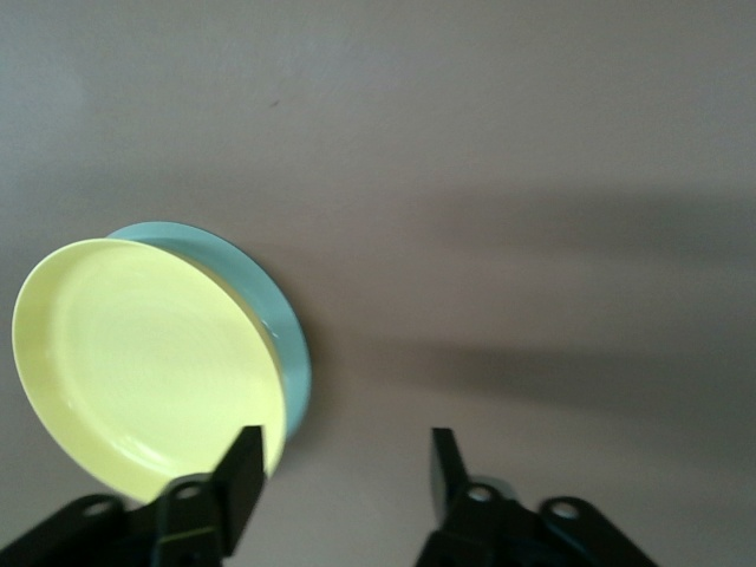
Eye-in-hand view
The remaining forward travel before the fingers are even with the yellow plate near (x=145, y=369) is 13.5 cm.
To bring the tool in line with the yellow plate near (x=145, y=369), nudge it left.
